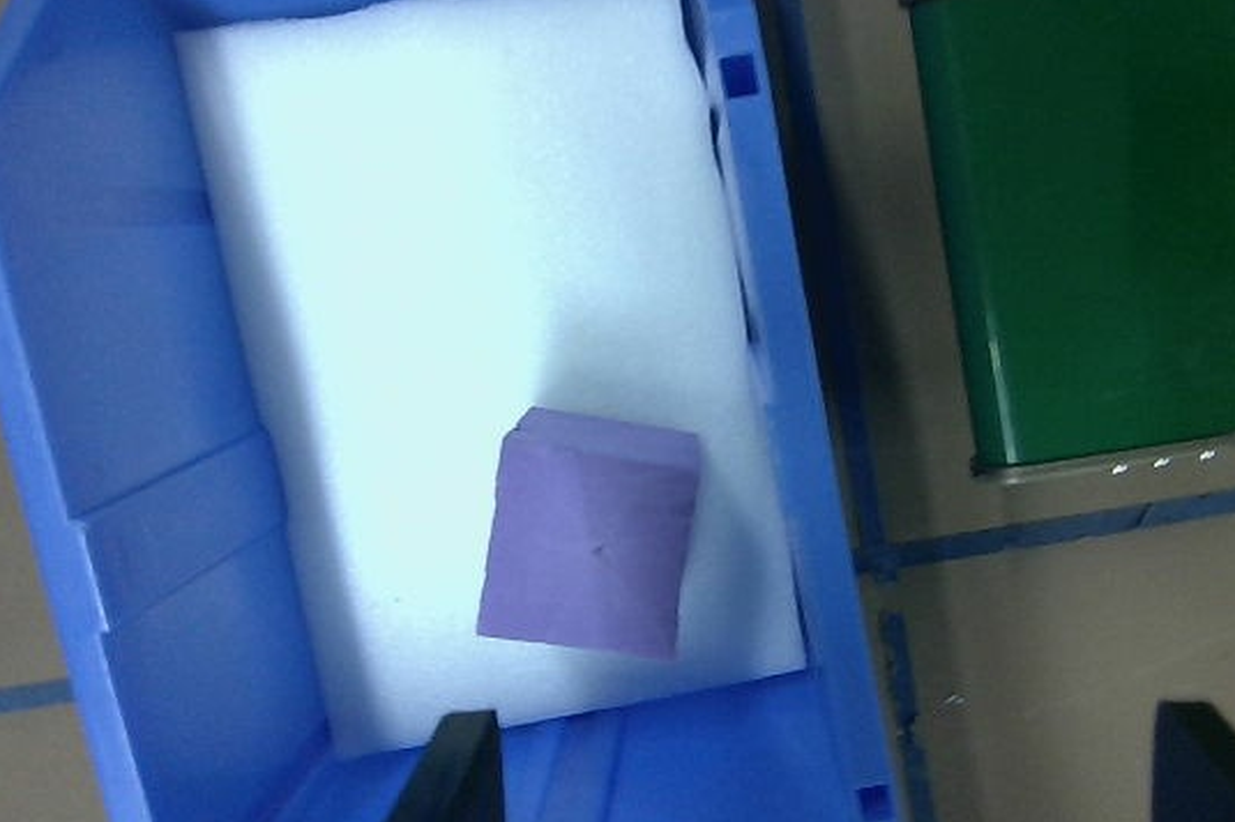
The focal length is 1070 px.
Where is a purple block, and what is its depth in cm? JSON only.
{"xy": [586, 537], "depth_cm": 31.9}
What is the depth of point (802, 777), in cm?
31.4
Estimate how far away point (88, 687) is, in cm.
26.8
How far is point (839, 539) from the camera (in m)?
0.265
